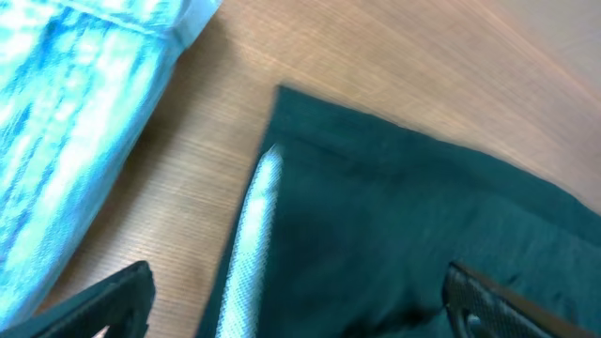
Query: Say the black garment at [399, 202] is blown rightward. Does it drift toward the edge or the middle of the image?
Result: The edge
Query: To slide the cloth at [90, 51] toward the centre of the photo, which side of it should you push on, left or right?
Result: Left
